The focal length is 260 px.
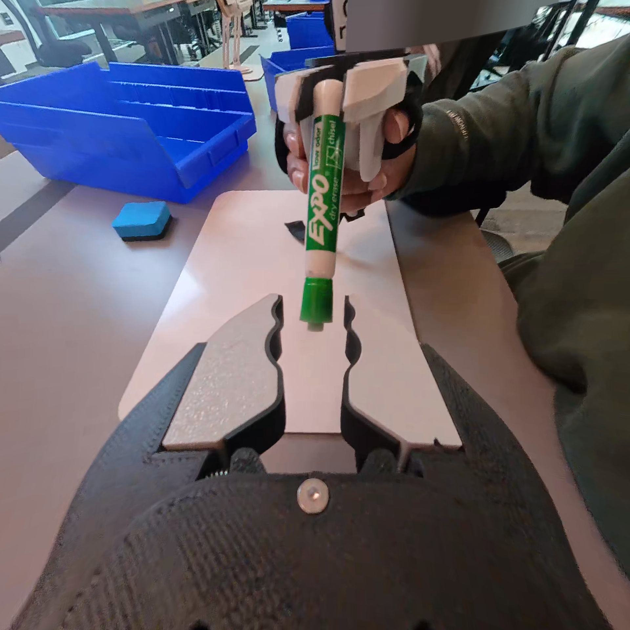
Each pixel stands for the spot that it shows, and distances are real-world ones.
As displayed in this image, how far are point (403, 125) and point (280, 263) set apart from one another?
0.554ft

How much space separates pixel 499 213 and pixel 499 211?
2.3 centimetres

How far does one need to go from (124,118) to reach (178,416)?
35.4 centimetres

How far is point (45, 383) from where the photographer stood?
0.21 meters

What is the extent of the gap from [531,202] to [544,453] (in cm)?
209.8

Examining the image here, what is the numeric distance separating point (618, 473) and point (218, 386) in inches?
8.71

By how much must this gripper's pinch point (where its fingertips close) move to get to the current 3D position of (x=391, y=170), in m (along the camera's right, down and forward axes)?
(0.073, -0.128, 0.107)

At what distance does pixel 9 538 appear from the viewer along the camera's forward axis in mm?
152

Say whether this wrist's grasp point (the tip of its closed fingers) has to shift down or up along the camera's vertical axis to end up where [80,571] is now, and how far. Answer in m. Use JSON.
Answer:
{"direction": "down", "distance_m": 0.051}

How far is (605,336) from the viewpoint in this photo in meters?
0.17

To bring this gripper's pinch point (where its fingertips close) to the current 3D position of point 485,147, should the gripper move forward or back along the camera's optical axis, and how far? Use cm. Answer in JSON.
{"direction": "forward", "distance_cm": 14.5}

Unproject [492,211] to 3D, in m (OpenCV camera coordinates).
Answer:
(1.093, -0.638, 1.630)

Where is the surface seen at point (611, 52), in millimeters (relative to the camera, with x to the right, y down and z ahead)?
(264, -233, 235)

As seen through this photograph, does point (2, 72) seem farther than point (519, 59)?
No

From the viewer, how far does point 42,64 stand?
108.88 inches

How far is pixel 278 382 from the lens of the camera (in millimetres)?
79

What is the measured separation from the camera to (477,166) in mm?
303

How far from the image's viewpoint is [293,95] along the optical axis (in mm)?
119

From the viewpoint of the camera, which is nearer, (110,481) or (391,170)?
(110,481)

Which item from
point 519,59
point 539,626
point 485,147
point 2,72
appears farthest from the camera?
point 519,59

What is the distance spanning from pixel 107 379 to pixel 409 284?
279 mm

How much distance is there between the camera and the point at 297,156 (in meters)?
0.17

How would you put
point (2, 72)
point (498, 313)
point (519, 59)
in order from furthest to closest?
point (519, 59)
point (2, 72)
point (498, 313)

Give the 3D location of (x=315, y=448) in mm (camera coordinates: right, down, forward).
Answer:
(0, 90, 178)

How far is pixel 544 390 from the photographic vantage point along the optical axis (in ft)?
0.66

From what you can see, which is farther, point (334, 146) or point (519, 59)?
point (519, 59)

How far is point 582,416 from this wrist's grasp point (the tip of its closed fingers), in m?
0.19
